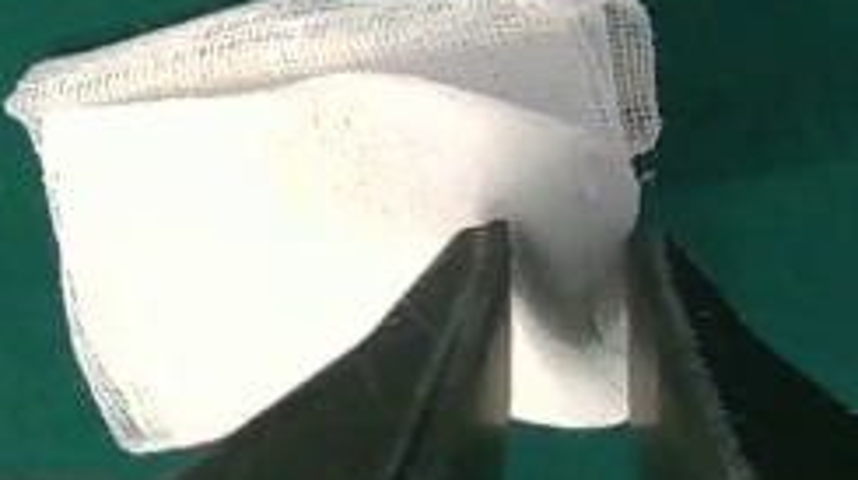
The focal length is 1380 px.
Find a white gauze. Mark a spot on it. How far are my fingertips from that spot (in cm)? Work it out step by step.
Where the fingertips would meet: pixel (564, 261), depth ~ 14.9 cm
White gauze: pixel (264, 162), depth ~ 15.8 cm
Ahead = object depth - fingertip depth = 15.8 - 14.9 = 0.9 cm
Right of the fingertips ~ -3.4 cm
Down from the fingertips ~ -1.0 cm
Distance = sqrt(ahead**2 + right**2 + down**2) = sqrt(0.9**2 + (-3.4)**2 + (-1.0)**2) = 3.7 cm
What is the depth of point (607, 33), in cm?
15.0
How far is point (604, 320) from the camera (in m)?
0.162
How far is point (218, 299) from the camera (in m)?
0.168
